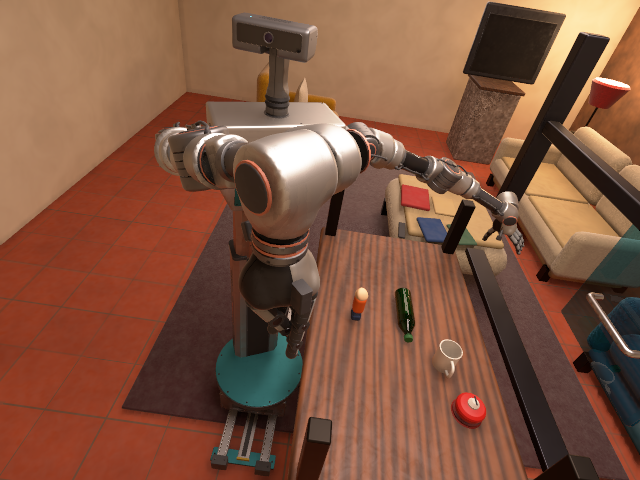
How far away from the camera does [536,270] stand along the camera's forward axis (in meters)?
3.14

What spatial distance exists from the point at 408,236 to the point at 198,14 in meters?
4.23

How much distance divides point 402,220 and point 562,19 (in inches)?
124.05

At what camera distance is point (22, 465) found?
1.60 meters

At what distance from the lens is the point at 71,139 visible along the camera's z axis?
10.249ft

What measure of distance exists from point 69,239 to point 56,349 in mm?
991

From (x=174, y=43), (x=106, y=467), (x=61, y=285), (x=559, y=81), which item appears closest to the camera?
(x=559, y=81)

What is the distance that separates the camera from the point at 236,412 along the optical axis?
1.85 meters

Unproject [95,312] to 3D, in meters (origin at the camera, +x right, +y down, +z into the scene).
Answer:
(-1.379, 0.445, 2.251)

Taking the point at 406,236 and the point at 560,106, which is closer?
the point at 560,106

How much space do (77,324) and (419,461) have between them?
2.06 m

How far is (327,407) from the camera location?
1.15 metres

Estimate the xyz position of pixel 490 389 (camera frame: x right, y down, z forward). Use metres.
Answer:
(0.592, 0.520, 1.274)

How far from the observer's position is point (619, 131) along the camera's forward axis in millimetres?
4284

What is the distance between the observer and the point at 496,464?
3.550ft

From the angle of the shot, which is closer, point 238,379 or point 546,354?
point 238,379

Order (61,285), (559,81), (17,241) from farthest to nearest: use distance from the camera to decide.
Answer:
(17,241)
(61,285)
(559,81)

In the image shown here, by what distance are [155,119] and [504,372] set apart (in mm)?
4497

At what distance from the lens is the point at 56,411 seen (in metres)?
1.79

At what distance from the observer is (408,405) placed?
1.19 m

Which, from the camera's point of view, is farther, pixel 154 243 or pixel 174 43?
pixel 174 43

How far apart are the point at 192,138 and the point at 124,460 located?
1.74 metres

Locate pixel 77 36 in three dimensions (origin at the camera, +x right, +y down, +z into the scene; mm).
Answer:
(-1992, -1671, 3010)
